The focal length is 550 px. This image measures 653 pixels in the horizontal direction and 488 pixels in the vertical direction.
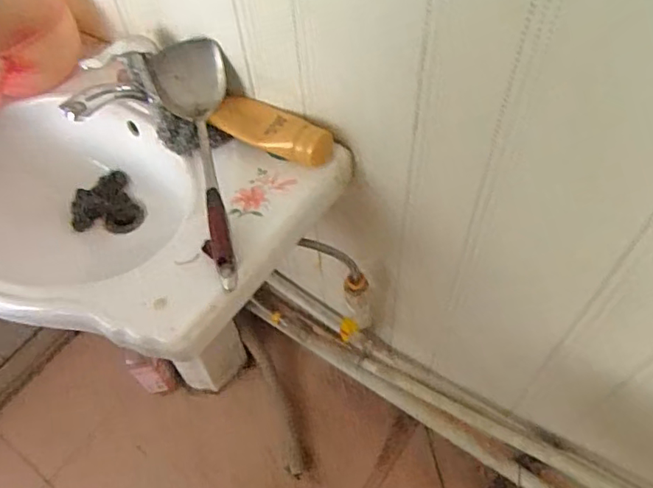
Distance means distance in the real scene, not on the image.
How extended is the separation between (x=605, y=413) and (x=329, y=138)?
21.48 inches

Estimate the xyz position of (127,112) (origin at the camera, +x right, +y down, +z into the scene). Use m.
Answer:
(-0.290, -0.191, 0.793)

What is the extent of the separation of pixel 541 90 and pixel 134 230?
0.604 m

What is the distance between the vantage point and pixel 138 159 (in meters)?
0.846

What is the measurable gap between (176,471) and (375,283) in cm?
68.6

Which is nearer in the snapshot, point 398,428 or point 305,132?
point 305,132

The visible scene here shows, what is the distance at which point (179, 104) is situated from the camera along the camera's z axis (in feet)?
2.324

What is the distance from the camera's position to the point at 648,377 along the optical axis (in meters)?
0.663

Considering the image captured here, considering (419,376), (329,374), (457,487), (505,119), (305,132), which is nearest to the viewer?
(505,119)

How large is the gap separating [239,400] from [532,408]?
648 mm

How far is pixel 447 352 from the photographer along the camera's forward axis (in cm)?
96.7

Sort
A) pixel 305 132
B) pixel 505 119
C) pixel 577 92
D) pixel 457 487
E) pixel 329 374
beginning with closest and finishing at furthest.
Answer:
1. pixel 577 92
2. pixel 505 119
3. pixel 305 132
4. pixel 457 487
5. pixel 329 374

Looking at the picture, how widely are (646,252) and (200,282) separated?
1.465ft

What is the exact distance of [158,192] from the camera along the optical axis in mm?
866

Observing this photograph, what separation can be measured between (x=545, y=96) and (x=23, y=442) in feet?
4.279

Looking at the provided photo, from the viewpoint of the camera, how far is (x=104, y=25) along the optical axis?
0.845 m

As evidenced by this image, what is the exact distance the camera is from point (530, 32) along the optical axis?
44.0 cm

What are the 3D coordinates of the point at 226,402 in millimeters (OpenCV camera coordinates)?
(-232, 369, 1255)

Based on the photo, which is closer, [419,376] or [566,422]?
[566,422]

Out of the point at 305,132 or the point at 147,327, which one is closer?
the point at 147,327

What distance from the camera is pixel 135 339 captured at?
56.5cm

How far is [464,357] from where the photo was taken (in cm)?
95.0

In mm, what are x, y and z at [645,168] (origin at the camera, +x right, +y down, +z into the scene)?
(268, -63, 472)
